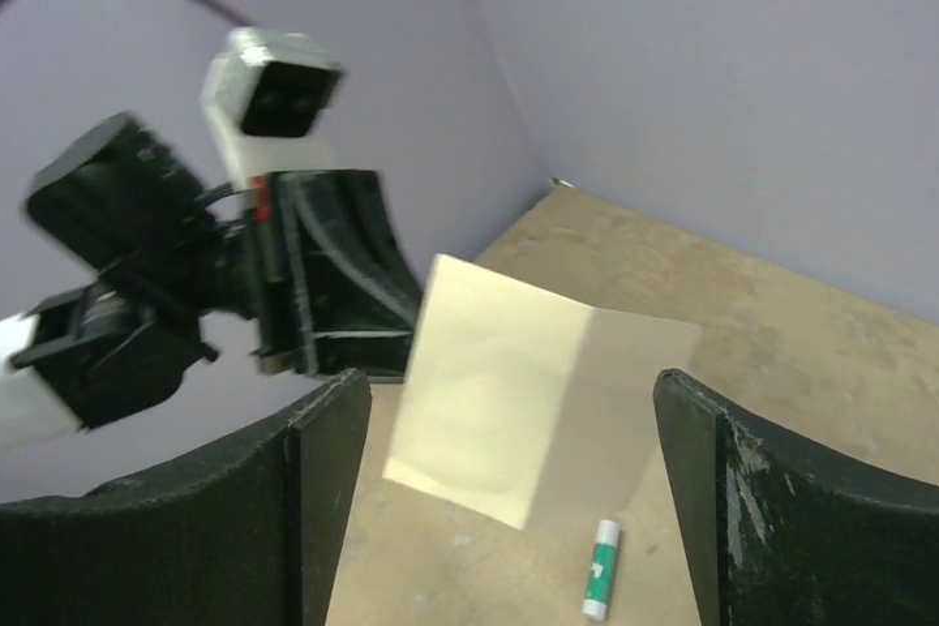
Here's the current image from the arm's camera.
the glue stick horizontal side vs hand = right
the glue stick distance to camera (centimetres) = 48.4
